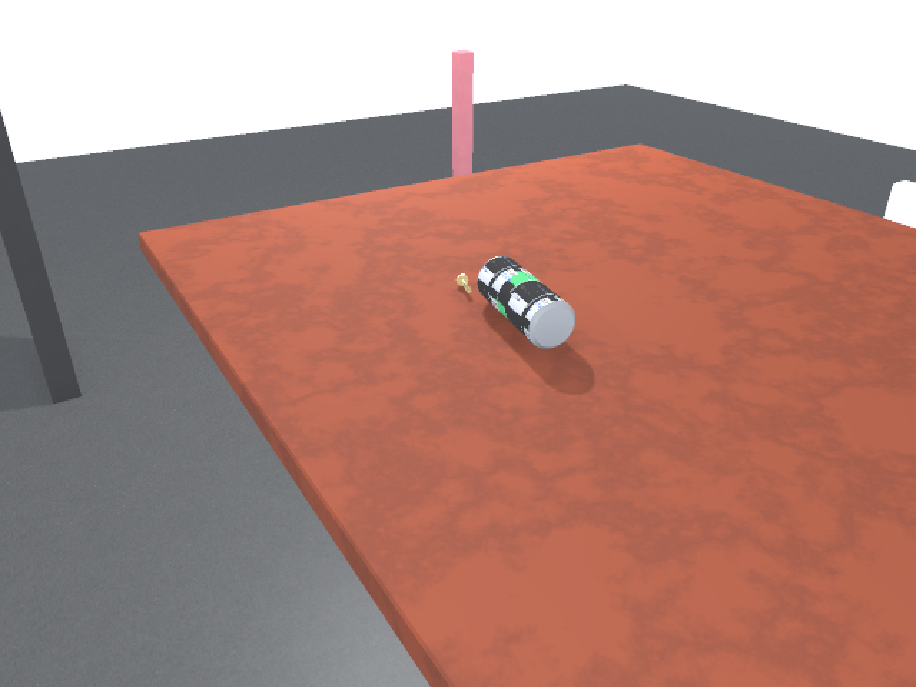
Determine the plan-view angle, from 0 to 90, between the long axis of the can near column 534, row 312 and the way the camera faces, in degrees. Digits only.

23

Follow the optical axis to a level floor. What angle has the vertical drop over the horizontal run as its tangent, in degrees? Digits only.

29

